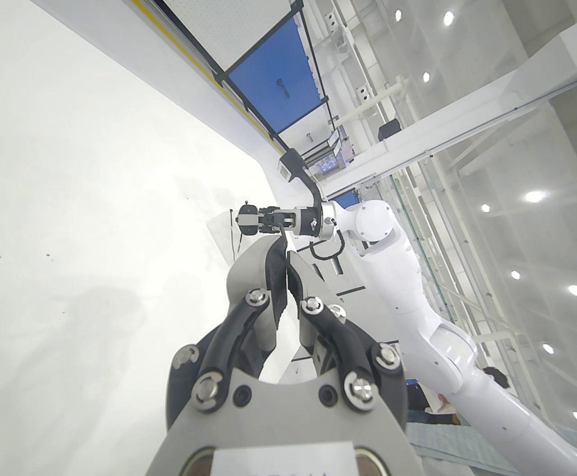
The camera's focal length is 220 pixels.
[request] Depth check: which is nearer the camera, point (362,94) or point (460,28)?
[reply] Point (460,28)
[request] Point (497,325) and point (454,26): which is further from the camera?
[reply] Point (497,325)
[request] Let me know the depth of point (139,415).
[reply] 0.18 metres
